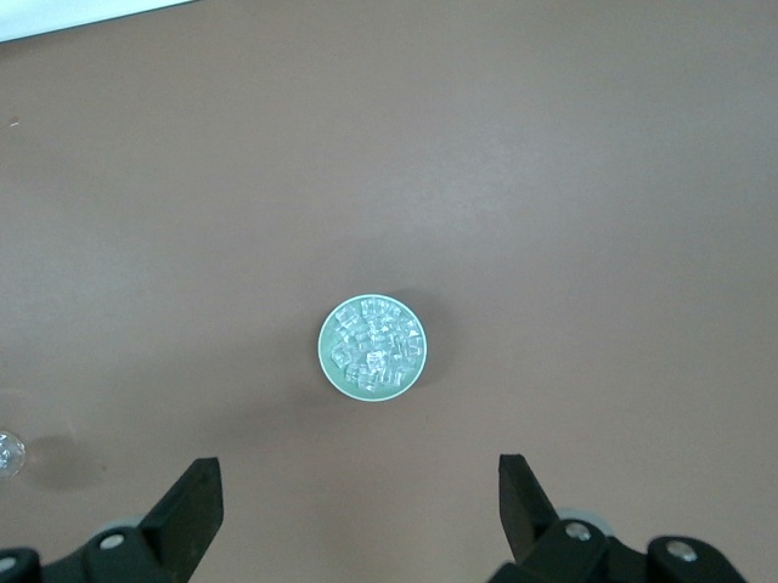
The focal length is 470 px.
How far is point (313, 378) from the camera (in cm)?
64.0
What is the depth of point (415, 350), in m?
0.585
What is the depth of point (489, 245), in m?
0.616
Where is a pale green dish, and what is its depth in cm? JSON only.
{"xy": [330, 324], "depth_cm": 58.8}
